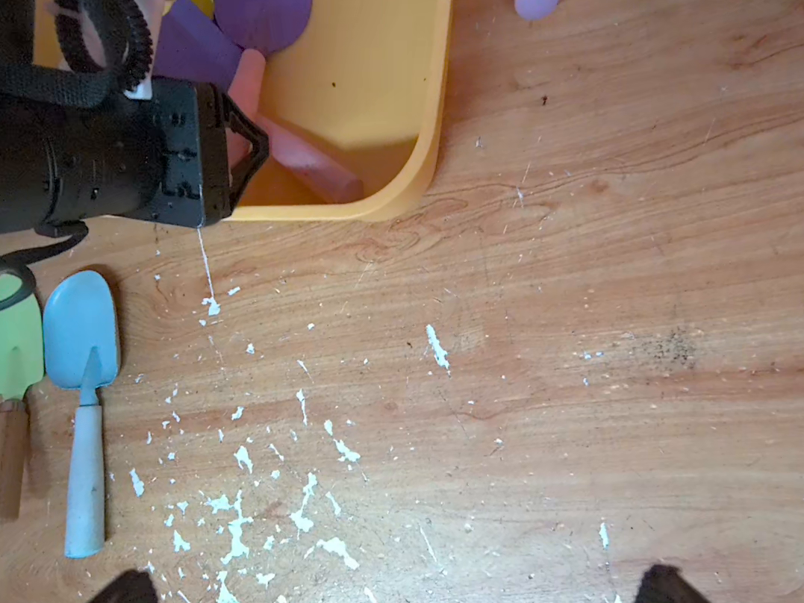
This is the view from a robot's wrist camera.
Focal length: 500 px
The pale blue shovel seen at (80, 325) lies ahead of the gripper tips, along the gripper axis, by 292 millimeters.
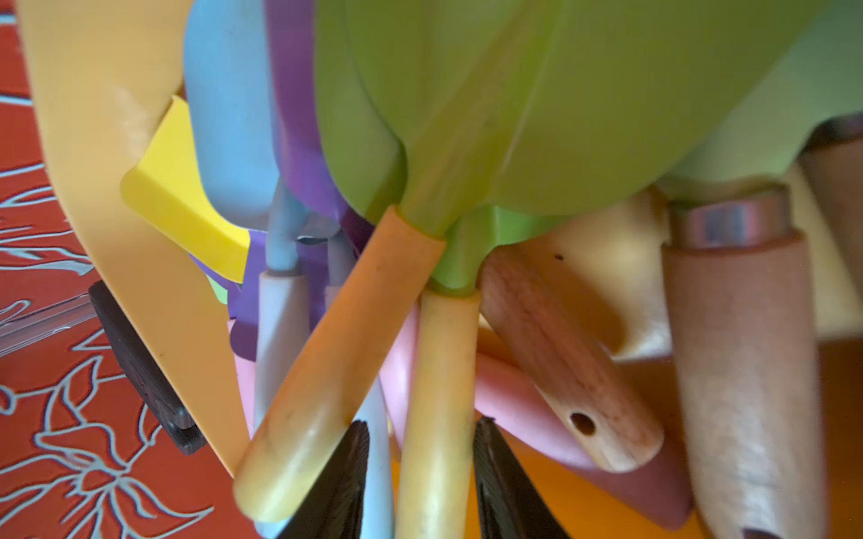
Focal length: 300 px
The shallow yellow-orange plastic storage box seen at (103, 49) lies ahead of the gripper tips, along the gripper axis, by 70 millimeters.
